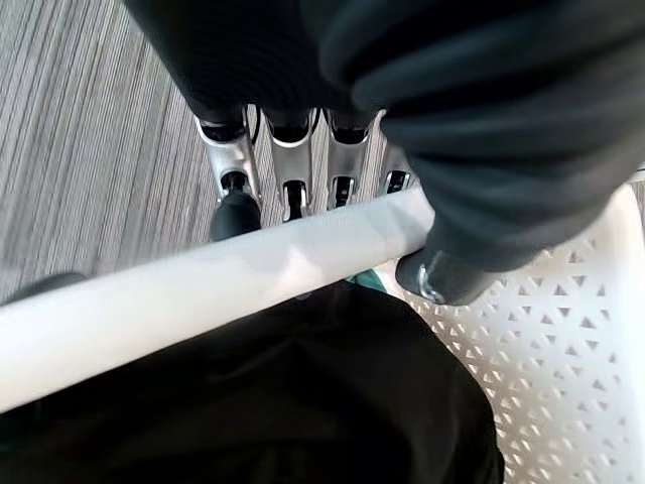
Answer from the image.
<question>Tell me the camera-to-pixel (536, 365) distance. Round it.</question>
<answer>17cm</answer>
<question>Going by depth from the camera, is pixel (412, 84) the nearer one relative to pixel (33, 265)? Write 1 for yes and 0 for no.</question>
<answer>1</answer>
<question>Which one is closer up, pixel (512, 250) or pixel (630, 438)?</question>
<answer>pixel (512, 250)</answer>
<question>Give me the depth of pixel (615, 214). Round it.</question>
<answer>12cm</answer>
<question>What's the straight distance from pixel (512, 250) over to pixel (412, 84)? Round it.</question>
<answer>4cm</answer>
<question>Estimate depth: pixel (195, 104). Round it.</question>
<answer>9cm</answer>
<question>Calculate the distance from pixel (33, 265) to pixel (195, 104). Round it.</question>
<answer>59cm</answer>
